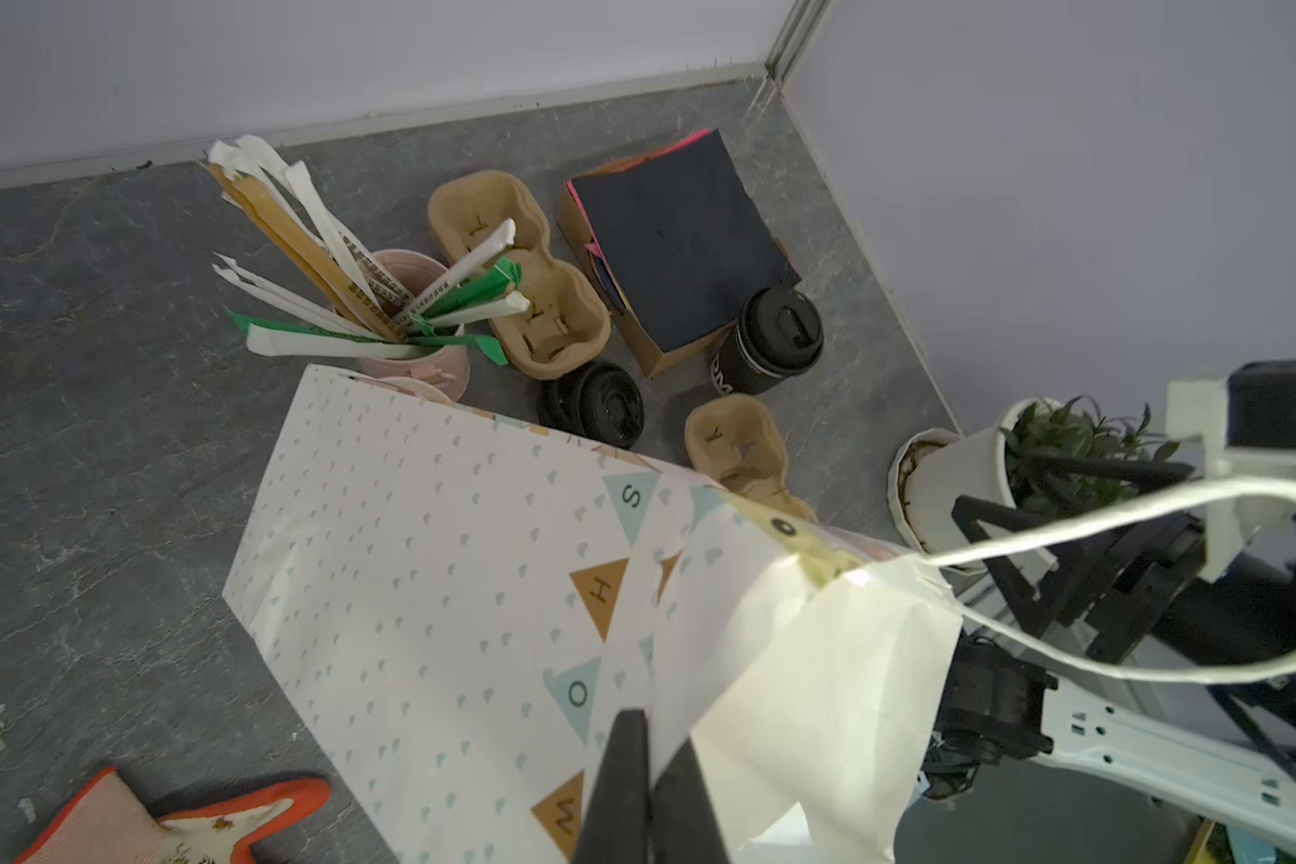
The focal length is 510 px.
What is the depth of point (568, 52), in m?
0.627
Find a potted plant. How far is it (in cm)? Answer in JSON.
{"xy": [945, 463], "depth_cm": 52.5}
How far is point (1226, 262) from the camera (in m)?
0.455
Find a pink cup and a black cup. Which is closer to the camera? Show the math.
Pink cup: at (398, 261), depth ≈ 41.6 cm
Black cup: at (773, 340), depth ≈ 47.6 cm
Comparison: 41.6 < 47.6
Answer: pink cup
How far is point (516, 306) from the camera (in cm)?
32.8
